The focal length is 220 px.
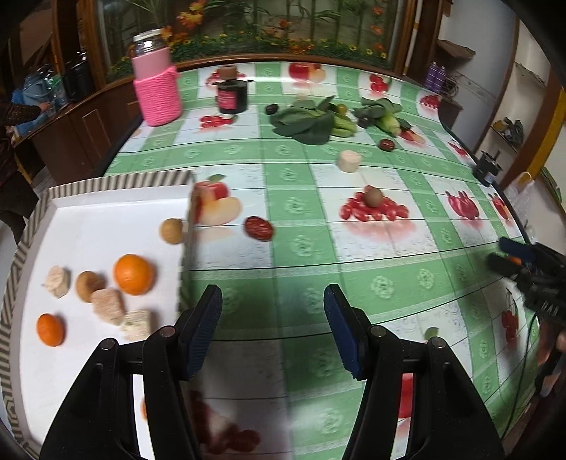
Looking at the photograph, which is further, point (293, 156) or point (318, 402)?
point (293, 156)

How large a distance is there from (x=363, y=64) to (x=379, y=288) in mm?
1378

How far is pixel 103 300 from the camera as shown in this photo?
12.8cm

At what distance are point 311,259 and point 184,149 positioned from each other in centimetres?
23.4

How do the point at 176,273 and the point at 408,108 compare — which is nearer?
the point at 176,273

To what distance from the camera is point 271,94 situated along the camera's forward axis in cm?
41.4

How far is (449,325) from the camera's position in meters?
0.148

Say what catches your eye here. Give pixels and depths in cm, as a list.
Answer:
- tablecloth (354, 269): 18.5 cm

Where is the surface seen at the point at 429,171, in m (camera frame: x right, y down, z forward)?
(0.267, -0.103, 0.289)

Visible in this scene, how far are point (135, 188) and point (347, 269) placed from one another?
22.6cm

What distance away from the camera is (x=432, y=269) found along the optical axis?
0.185 m

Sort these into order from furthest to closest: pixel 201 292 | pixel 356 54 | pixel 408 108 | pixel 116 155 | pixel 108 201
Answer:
pixel 356 54, pixel 408 108, pixel 116 155, pixel 108 201, pixel 201 292

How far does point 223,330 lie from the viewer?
149mm

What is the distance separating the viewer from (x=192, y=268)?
0.583ft

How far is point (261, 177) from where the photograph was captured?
246mm

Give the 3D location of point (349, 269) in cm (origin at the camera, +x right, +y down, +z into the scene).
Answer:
(6.8, 3.3, 18.4)

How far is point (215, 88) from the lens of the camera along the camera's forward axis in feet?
1.342

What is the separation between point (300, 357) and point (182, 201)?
0.184m
